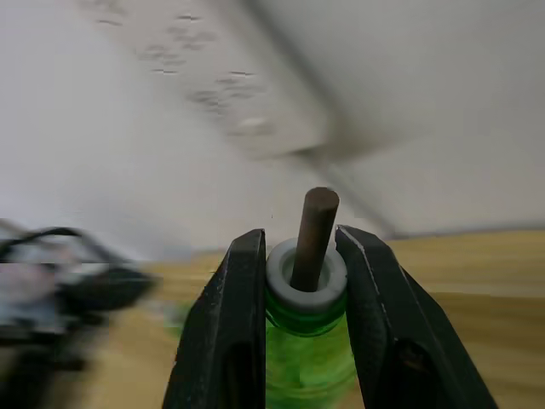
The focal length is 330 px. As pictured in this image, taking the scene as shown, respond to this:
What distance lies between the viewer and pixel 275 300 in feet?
0.265

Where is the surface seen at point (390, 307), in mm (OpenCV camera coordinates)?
(23, 20, 64)

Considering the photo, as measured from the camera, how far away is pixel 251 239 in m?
0.090

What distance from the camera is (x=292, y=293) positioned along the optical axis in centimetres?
8.0

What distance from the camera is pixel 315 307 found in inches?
3.09

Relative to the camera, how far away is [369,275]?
0.072 metres

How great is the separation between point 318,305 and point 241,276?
0.066 feet

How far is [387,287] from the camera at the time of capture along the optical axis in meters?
0.068

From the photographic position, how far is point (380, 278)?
0.070m

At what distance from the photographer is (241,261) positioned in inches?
3.06

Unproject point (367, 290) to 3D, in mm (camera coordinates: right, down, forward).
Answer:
(20, 19, 71)

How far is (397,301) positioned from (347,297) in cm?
1.9

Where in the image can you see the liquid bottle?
(306, 357)
